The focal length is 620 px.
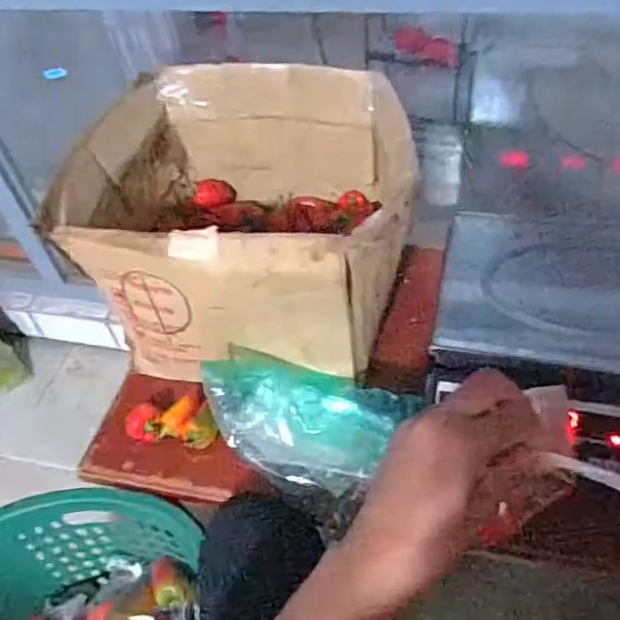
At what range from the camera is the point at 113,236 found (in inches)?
25.13

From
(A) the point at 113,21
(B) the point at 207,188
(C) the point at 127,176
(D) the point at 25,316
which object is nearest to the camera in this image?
(C) the point at 127,176

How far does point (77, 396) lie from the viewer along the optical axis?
130.5cm

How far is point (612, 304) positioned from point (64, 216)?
0.645 metres

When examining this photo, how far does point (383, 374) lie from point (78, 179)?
1.444 ft

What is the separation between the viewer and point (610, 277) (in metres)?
0.758

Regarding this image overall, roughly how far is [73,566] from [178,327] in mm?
360

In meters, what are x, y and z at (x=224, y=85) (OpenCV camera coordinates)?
(-0.117, -0.308, 0.842)

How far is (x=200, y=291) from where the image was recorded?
64.6 centimetres

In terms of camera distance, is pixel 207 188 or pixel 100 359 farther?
pixel 100 359

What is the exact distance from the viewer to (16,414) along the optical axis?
1.287m

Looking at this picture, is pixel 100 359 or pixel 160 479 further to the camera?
pixel 100 359

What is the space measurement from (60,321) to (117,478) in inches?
32.57

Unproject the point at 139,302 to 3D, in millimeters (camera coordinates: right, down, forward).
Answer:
(-193, -9, 697)

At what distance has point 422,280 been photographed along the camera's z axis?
94.7 centimetres

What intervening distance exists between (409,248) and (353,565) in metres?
0.699

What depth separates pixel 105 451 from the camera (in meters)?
0.745

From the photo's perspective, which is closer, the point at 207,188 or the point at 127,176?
the point at 127,176

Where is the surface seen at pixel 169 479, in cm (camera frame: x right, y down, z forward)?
(-16.7, 20.2, 73.2)

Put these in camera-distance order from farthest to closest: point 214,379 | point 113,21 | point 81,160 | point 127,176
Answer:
1. point 113,21
2. point 127,176
3. point 81,160
4. point 214,379

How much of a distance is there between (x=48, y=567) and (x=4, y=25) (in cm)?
87.6

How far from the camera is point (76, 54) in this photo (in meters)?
1.194

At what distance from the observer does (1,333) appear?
1.386 meters
